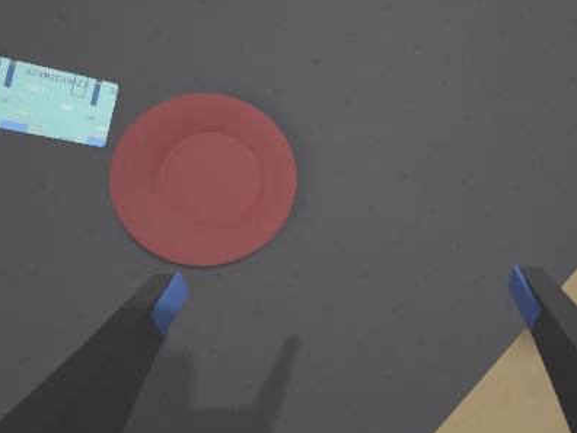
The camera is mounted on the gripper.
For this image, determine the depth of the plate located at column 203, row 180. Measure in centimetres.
30.7 centimetres or so.
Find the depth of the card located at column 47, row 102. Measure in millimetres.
297 millimetres, roughly.
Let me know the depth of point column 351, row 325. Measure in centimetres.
33.7 centimetres from the camera.
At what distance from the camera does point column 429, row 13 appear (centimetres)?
I'd say 29.1 centimetres.
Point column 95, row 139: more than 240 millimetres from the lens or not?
Yes.
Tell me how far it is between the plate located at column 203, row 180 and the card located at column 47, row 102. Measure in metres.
Straight line: 0.131 metres.
